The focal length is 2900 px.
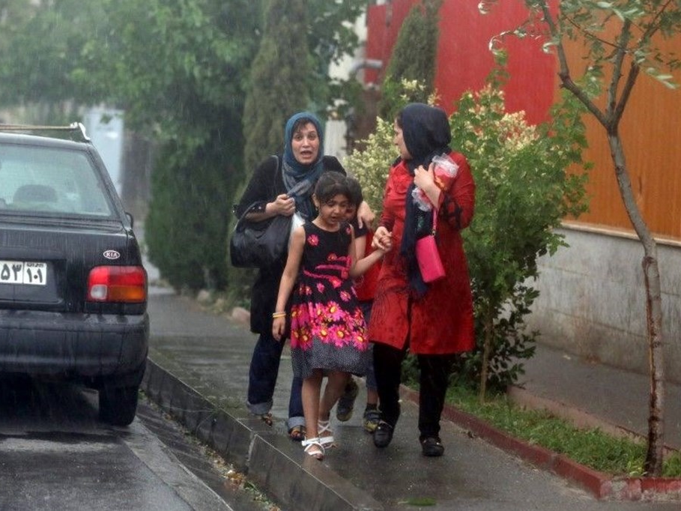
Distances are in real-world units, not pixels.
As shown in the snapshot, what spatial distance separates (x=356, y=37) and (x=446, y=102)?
2.52m

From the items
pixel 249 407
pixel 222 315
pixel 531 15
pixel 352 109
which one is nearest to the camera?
pixel 531 15

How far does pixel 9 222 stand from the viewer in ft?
49.9

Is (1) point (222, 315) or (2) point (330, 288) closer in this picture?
(2) point (330, 288)

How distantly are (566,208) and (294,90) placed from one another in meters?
12.7

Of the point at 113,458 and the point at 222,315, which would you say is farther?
the point at 222,315

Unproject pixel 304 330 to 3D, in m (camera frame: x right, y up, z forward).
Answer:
(-0.18, -0.37, 14.23)

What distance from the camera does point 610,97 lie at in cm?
1294

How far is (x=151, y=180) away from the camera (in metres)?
36.9

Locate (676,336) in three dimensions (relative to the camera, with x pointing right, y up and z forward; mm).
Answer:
(2296, -551, 19805)

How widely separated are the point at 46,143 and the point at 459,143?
244 centimetres

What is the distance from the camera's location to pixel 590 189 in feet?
77.8

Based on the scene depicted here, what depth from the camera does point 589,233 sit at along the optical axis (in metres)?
23.1

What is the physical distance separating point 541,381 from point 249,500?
22.0ft

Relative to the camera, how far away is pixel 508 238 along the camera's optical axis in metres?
16.8

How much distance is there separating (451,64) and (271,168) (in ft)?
51.6

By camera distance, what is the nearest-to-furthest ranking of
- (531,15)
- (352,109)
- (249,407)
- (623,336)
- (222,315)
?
1. (531,15)
2. (249,407)
3. (623,336)
4. (222,315)
5. (352,109)

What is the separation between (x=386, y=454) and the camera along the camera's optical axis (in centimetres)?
1459

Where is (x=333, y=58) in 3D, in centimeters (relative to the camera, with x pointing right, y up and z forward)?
(-9, 231, 3383)

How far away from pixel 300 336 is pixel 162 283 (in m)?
23.4

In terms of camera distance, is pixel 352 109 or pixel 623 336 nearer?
pixel 623 336

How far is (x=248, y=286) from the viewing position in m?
30.0

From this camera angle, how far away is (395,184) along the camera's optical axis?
14380 millimetres
